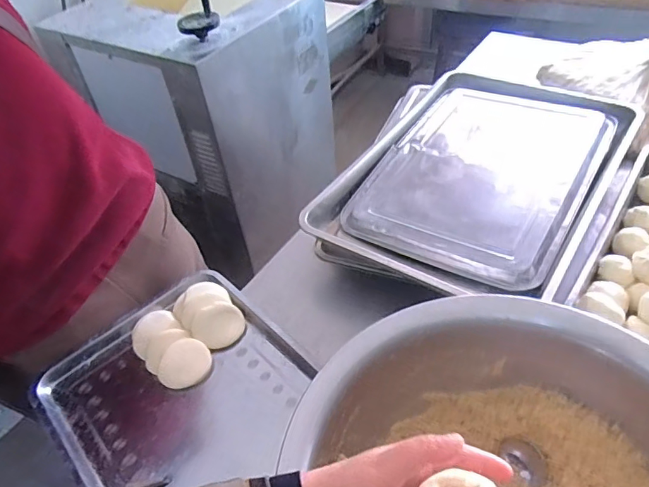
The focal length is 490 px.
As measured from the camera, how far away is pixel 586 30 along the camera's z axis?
174.7cm

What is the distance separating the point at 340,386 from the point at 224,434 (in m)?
0.225

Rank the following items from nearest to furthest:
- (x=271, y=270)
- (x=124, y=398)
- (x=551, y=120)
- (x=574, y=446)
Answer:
(x=574, y=446) → (x=124, y=398) → (x=271, y=270) → (x=551, y=120)

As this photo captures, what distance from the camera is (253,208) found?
1479 millimetres

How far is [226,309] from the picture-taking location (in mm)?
771

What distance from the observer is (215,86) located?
3.987ft

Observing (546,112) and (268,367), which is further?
(546,112)

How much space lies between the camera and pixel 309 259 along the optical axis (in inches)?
34.19

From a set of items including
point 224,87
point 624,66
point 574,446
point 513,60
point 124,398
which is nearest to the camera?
point 574,446

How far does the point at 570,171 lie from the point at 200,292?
65.0 cm

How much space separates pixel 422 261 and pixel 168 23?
104.6 centimetres

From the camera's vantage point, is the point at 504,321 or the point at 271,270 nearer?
the point at 504,321

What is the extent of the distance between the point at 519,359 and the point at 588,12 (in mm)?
1594

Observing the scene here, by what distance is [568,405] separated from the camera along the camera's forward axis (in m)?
0.562

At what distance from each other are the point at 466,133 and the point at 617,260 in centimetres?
35.9

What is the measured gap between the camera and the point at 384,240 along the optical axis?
2.607 feet

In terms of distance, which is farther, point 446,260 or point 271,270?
point 271,270

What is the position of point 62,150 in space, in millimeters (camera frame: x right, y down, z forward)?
(-357, -126, 667)

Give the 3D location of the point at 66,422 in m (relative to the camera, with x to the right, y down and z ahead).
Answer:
(-0.365, 0.254, 0.662)

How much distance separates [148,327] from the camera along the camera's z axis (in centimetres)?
75.5

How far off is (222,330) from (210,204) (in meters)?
0.814

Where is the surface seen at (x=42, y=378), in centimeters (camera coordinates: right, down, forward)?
(-42.7, 20.4, 71.2)

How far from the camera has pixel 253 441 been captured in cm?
62.4
